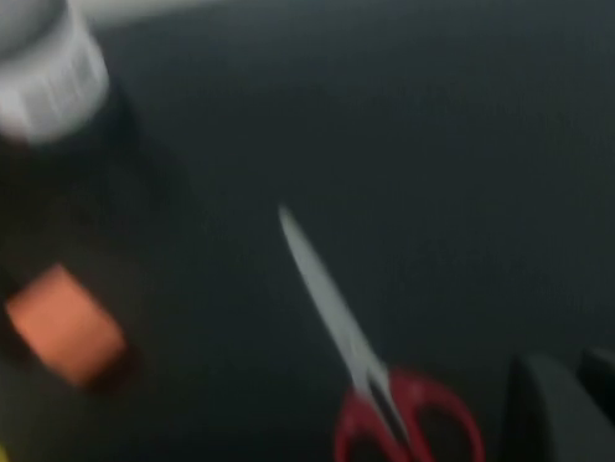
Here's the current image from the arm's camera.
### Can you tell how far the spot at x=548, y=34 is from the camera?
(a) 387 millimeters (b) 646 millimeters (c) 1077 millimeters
(a) 387 millimeters

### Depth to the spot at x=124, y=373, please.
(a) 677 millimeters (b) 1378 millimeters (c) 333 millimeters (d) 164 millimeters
(c) 333 millimeters

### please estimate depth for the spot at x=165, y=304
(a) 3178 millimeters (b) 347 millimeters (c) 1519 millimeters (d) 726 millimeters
(b) 347 millimeters

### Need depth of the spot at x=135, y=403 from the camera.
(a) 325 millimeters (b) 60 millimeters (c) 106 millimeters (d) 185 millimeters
(a) 325 millimeters

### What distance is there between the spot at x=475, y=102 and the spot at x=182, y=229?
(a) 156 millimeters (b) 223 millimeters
(a) 156 millimeters

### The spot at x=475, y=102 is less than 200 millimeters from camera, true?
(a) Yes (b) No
(b) No

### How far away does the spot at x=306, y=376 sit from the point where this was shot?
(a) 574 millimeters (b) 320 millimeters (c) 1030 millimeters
(b) 320 millimeters

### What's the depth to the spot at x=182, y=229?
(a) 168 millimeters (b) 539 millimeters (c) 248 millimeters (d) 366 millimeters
(d) 366 millimeters

